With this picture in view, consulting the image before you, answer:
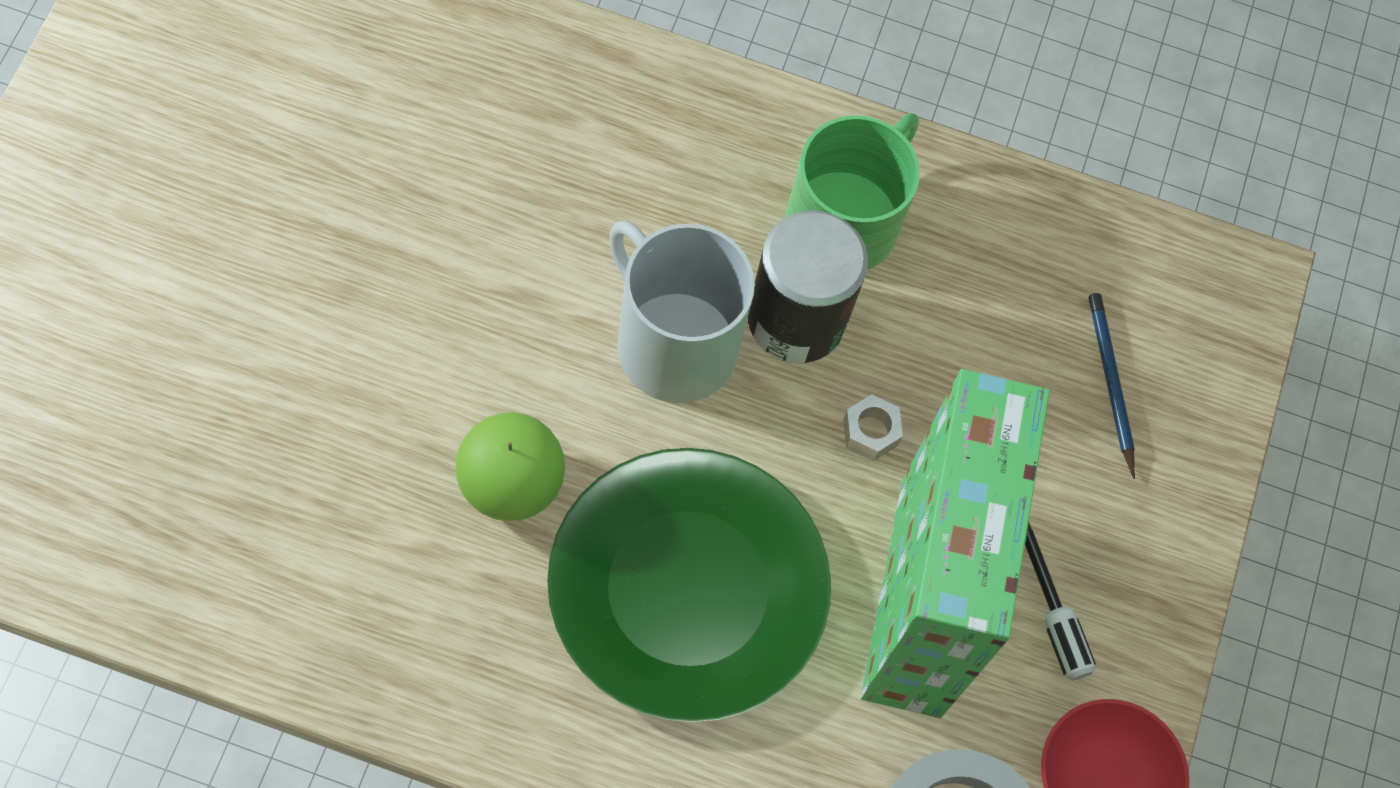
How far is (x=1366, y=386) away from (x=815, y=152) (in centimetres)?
115.5

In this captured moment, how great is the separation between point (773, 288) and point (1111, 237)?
0.311m

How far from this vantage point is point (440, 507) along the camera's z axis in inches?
55.61

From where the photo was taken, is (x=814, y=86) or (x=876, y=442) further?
(x=814, y=86)

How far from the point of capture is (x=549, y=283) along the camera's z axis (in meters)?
1.485

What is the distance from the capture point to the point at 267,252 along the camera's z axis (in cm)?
147.6

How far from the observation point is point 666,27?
2.490 meters

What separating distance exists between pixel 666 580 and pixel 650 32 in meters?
0.451

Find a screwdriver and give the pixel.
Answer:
(1061, 620)

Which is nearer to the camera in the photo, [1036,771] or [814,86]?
[1036,771]

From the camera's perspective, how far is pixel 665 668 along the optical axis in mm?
1376

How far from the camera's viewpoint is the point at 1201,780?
7.166 feet

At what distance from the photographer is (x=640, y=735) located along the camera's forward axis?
1363 millimetres

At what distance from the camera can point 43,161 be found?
1.488m

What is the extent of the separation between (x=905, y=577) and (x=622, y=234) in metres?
0.322

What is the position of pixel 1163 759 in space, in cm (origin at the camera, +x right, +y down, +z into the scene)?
(31.9, 25.1, 137.4)

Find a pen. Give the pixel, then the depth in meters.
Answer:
(1112,380), 1.483 meters

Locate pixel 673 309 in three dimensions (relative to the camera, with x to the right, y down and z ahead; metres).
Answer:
(-0.020, -0.063, 1.481)

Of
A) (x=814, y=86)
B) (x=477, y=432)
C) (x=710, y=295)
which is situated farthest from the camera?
(x=814, y=86)
